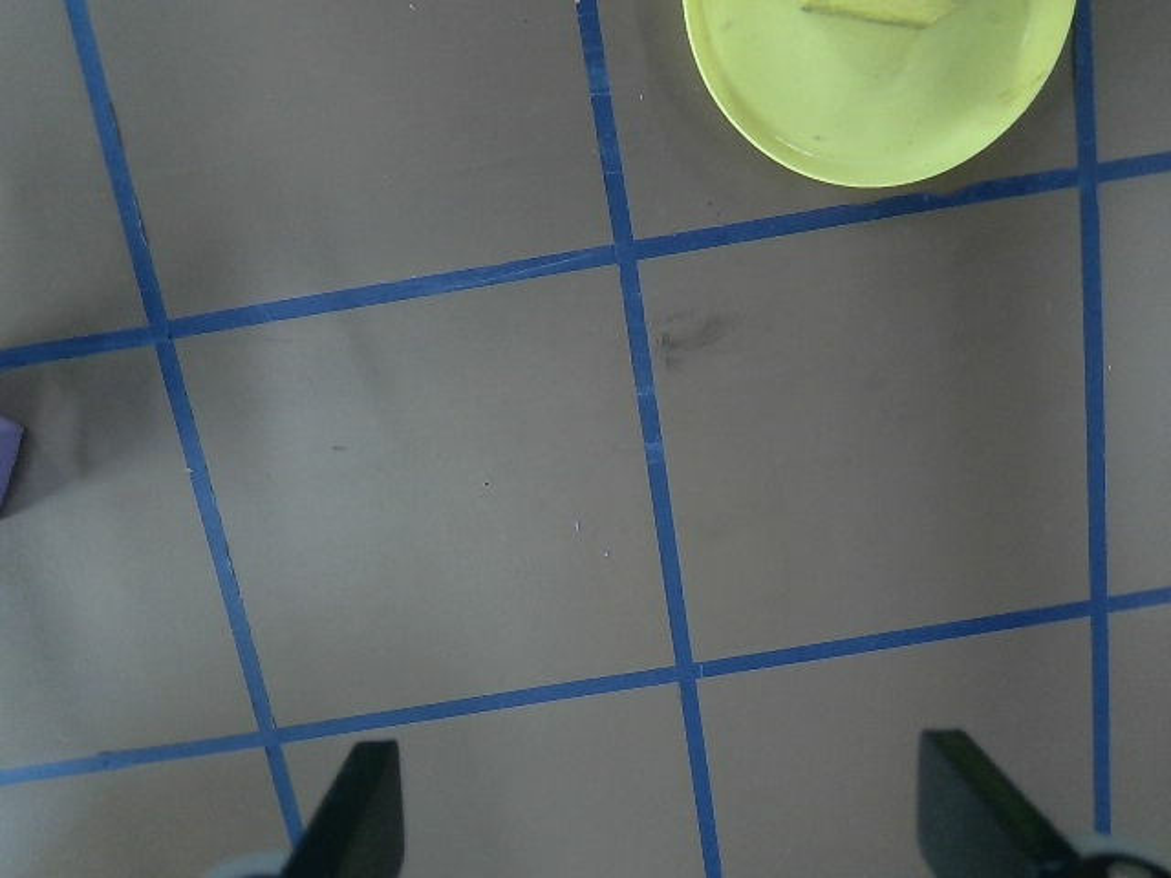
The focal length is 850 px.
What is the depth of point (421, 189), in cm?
42.2
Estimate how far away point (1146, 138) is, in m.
0.423
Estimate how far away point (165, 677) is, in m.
0.482
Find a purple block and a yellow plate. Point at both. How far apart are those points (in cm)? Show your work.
Purple block: at (10, 430), depth ~ 43.5 cm
Yellow plate: at (855, 101), depth ~ 41.4 cm
Offset in the image plane ~ 45.9 cm
Depth offset = 43.5 - 41.4 = 2.1 cm
Total distance = sqrt(offset in the image plane**2 + depth offset**2) = sqrt(45.9**2 + 2.1**2) = 45.9 cm
